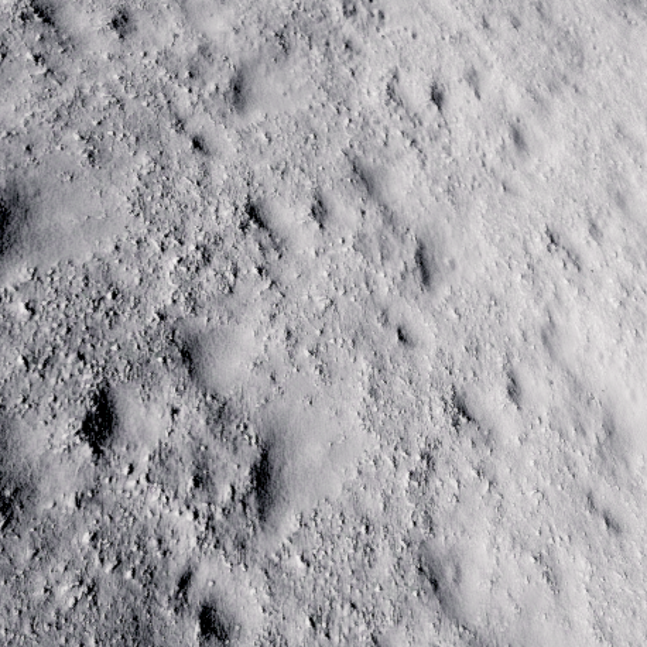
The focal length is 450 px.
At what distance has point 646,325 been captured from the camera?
8.55 m

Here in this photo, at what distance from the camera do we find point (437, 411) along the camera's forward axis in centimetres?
665

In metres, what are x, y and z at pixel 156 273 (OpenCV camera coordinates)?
(-2.09, -0.65, 5.61)

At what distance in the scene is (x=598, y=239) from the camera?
29.2ft

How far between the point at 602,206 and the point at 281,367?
25.5 feet

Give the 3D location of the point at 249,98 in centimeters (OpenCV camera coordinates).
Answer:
(-120, -367, 698)

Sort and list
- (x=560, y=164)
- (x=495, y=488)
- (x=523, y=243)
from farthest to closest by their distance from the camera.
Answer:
1. (x=560, y=164)
2. (x=523, y=243)
3. (x=495, y=488)

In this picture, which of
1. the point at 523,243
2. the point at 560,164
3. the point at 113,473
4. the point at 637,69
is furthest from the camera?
the point at 637,69

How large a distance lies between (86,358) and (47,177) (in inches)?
91.0

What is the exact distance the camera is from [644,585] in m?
6.99

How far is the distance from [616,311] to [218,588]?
7987 millimetres

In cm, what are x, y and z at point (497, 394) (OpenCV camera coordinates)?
(268, 105, 710)

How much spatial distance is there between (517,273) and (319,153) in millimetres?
4090

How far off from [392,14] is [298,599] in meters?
10.5

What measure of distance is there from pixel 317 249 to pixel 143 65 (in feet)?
12.4

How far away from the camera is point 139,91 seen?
622cm

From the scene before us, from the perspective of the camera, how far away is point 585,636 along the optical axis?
6431 millimetres

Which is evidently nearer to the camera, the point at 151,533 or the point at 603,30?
the point at 151,533

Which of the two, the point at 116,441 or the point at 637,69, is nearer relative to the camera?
the point at 116,441

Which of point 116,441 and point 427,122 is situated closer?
point 116,441

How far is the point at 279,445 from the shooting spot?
5.64 m

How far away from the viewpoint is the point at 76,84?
5.84 meters

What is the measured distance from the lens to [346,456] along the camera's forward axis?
5.94m
